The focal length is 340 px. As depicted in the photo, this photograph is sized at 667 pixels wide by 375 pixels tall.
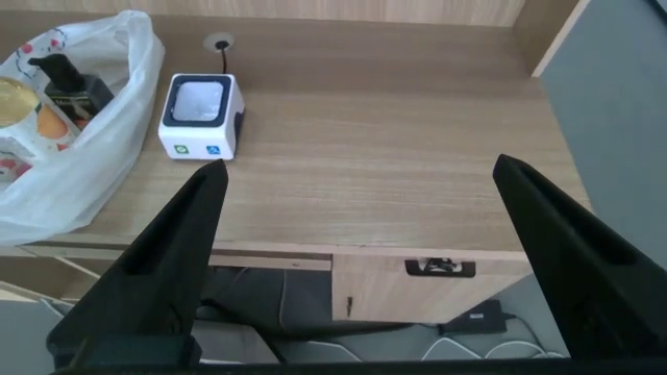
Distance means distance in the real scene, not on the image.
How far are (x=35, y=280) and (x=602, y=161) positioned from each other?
200.8 centimetres

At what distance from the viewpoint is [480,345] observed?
1060 mm

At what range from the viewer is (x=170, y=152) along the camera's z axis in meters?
0.491

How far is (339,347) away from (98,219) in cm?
79.7

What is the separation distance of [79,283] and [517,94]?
1.229 metres

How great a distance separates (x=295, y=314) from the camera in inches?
41.95

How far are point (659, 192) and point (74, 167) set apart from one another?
74.13 inches

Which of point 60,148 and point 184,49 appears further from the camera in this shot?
point 184,49

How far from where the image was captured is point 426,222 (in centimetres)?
45.1

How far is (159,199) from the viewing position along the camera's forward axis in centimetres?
46.9

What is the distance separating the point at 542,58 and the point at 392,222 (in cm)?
40.0

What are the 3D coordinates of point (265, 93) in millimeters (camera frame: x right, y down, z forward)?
(-112, -157, 578)

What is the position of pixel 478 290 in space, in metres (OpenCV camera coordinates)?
(0.287, 0.203, 0.662)

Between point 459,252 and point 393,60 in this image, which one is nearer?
point 459,252

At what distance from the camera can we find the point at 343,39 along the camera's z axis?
2.143 ft

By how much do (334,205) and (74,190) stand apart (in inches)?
12.67

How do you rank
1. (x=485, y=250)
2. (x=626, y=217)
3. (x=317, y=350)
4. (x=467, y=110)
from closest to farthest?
1. (x=485, y=250)
2. (x=467, y=110)
3. (x=317, y=350)
4. (x=626, y=217)

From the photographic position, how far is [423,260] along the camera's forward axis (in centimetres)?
51.2

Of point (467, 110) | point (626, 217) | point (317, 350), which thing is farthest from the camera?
point (626, 217)

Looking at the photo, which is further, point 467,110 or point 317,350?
point 317,350

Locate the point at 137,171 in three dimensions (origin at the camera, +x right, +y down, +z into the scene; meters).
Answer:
(-0.283, -0.021, 0.494)

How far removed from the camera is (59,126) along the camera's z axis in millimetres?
429

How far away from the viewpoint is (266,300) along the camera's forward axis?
42.76 inches
